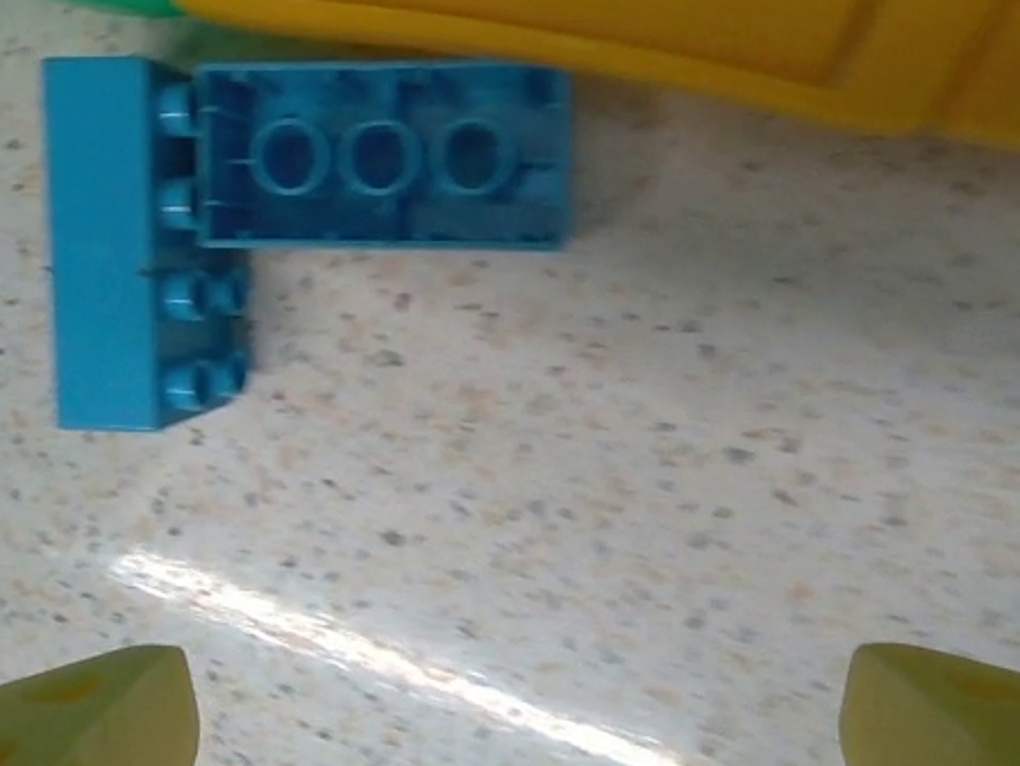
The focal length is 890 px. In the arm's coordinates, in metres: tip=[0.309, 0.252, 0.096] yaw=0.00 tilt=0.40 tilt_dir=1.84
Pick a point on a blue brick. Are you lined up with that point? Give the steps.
Blue brick: at (321, 155)
Going straight down, the gripper lands at: (562, 502)
Offset right in the image ≈ -0.040 m
Offset up in the image ≈ 0.065 m
Image right, in the arm's axes = (cos(yaw), sin(yaw)) = (cos(0.00), sin(0.00)) = (1.000, 0.000)
Image up, in the arm's axes = (-sin(yaw), cos(yaw)) = (0.000, 1.000)
Move = offset right * image right + offset up * image up = -0.040 * (1.000, 0.000) + 0.065 * (0.000, 1.000) = (-0.040, 0.065) m
New position = tip + move = (0.309, 0.252) + (-0.040, 0.065) = (0.269, 0.317) m
Distance to move = sqrt((-0.040)^2 + 0.065^2) = 0.076 m
Lined up (within 0.02 m)? 0.076 >= 0.02, so no
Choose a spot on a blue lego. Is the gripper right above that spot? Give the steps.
Blue lego: at (148, 305)
Going straight down, the gripper lands at: (562, 502)
Offset right in the image ≈ -0.068 m
Offset up in the image ≈ 0.040 m
Image right, in the arm's axes = (cos(yaw), sin(yaw)) = (cos(0.00), sin(0.00)) = (1.000, 0.000)
Image up, in the arm's axes = (-sin(yaw), cos(yaw)) = (0.000, 1.000)
Move = offset right * image right + offset up * image up = -0.068 * (1.000, 0.000) + 0.040 * (0.000, 1.000) = (-0.068, 0.040) m
New position = tip + move = (0.309, 0.252) + (-0.068, 0.040) = (0.241, 0.292) m
Distance to move = sqrt((-0.068)^2 + 0.040^2) = 0.079 m
Lined up (within 0.02 m)? 0.079 >= 0.02, so no
